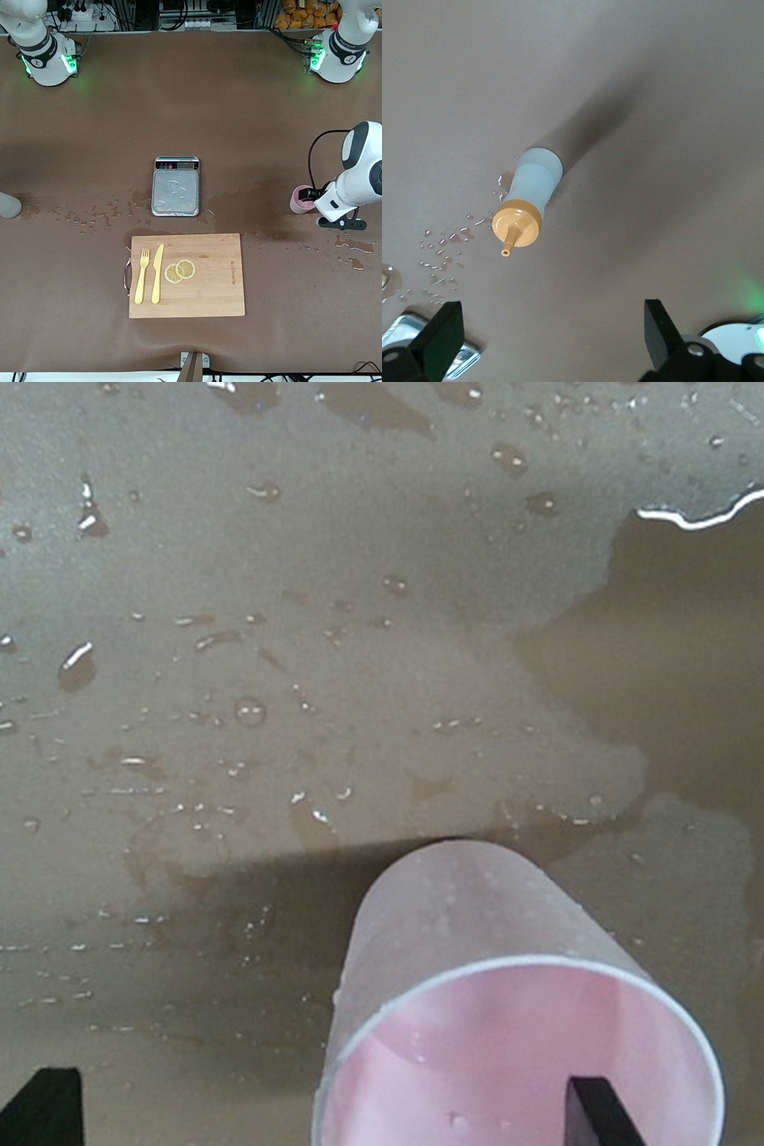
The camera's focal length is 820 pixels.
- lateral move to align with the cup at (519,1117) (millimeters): right by 45
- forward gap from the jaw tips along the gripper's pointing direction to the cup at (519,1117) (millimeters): 34
